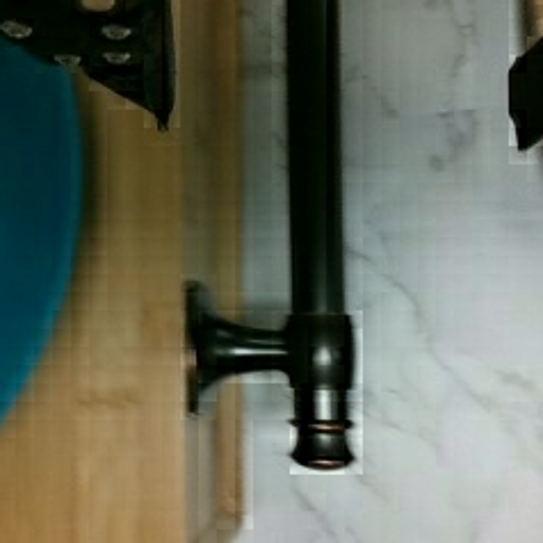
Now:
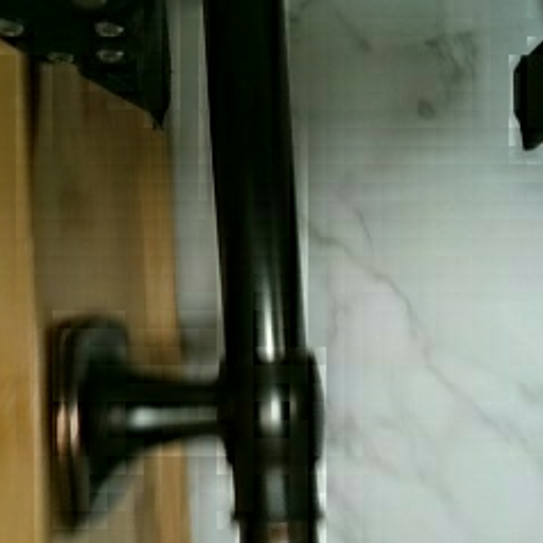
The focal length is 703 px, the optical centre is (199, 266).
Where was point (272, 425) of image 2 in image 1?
[322, 357]
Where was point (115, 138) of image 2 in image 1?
[212, 166]
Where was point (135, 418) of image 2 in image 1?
[230, 350]
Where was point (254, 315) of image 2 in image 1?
[313, 286]
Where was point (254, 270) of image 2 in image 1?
[316, 252]
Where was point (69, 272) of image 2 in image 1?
[191, 249]
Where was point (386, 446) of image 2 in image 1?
[395, 411]
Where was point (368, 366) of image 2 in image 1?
[384, 350]
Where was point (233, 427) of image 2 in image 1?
[293, 362]
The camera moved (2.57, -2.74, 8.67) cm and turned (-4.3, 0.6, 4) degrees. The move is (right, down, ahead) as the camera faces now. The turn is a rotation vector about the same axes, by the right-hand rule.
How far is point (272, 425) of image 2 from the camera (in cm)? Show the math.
Same point in image 1: (322, 357)
Lens distortion: small
Corrected for the turn = (322, 357) rotated by (4.3, -0.6, -4) degrees = (318, 295)
Parallax in y = 295 - 425 = -130 px
Pixels from centre = 295 - 266 = 29 px
Depth = (focal length * move down - pixels from centre * move ahead) / parallax = (703 * (-2.74) - 29 * 8.67) / (-130) = (-1926.22 - 251.43) / (-130) = -2177.65 / (-130) = 16.8 cm
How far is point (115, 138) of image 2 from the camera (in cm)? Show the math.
Same point in image 1: (212, 166)
Lens distortion: small
Corrected for the turn = (212, 166) rotated by (4.3, -0.6, -4) degrees = (196, 111)
Parallax in x = 196 - 115 = 81 px
Pixels from centre = 196 - 199 = -3 px
Depth = (focal length * move right - pixels from centre * move ahead) / parallax = (703 * 2.57 - (-3) * 8.67) / 81 = (1806.71 - (-26.01)) / 81 = 1832.72 / 81 = 22.6 cm
